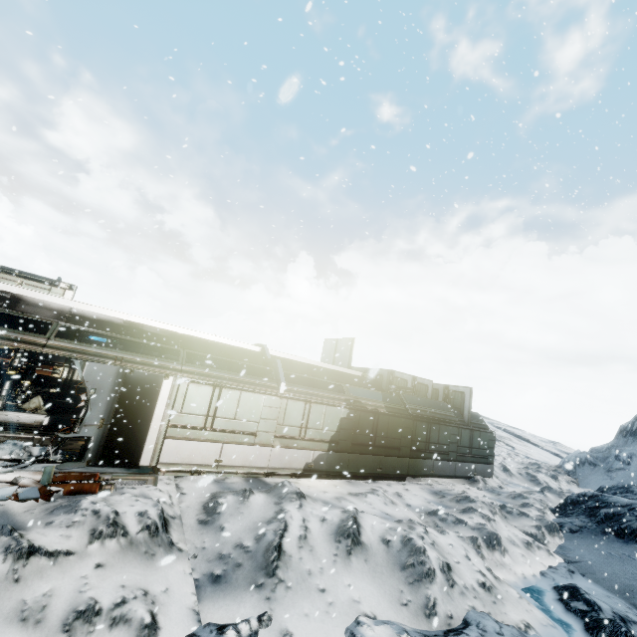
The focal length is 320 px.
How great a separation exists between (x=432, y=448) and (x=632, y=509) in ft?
29.1

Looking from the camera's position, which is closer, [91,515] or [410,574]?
[91,515]

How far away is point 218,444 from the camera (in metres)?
10.5

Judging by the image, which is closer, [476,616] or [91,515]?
[91,515]

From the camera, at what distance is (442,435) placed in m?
16.4

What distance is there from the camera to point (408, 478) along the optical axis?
15.9 metres

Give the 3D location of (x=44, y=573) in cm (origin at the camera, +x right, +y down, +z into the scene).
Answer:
(-436, 405, 506)

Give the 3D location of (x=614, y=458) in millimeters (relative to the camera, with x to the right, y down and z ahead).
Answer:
(23591, 11141, 25375)

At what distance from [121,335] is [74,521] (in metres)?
5.71

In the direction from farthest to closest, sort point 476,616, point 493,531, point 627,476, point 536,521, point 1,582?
point 627,476 → point 536,521 → point 493,531 → point 476,616 → point 1,582

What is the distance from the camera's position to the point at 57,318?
10.3 metres

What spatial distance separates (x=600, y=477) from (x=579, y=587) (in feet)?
72.8

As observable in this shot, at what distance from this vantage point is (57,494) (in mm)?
7328

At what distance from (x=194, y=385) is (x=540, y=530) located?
14.3 metres

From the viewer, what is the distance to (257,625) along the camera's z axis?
18.2ft

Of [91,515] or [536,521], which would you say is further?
[536,521]

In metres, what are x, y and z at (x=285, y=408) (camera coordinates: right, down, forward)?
(-1.24, 3.36, 11.87)

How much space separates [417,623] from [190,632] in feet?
14.6

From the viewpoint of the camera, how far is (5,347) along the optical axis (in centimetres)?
1380

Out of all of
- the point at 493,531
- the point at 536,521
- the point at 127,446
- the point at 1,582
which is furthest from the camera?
the point at 536,521

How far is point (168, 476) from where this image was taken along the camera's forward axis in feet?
31.6

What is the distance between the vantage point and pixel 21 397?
13.1m

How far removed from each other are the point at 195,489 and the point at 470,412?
1527 centimetres
